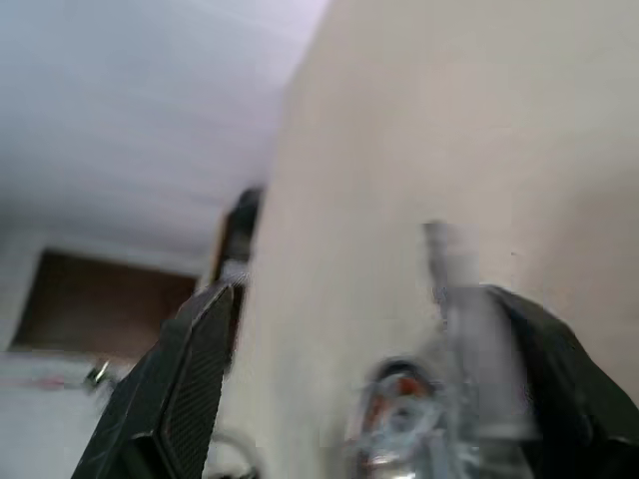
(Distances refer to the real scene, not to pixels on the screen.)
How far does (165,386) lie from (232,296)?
3.9 centimetres

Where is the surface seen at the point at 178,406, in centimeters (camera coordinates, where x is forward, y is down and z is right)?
(6.8, 2.9, -2.4)

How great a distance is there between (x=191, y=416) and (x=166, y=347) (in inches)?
0.54

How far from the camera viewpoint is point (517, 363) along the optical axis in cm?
7.9

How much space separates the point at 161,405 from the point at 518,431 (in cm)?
6.3

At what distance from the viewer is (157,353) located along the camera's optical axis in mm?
75

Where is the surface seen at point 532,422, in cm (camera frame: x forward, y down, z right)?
(7.4, 3.5, 4.1)

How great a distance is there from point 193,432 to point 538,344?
2.66 inches

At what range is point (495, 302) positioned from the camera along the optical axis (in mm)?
87

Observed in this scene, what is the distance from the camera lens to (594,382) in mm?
67

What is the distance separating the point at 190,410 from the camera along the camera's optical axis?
0.072 m

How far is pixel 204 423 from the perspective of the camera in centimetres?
7.9

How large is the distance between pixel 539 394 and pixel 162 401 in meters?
0.068

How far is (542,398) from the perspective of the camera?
0.072 meters

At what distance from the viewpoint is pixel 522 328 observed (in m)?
0.080

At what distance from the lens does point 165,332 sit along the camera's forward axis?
8.1 centimetres

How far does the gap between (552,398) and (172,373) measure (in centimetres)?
6.8

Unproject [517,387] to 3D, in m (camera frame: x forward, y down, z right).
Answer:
(0.072, 0.028, 0.038)
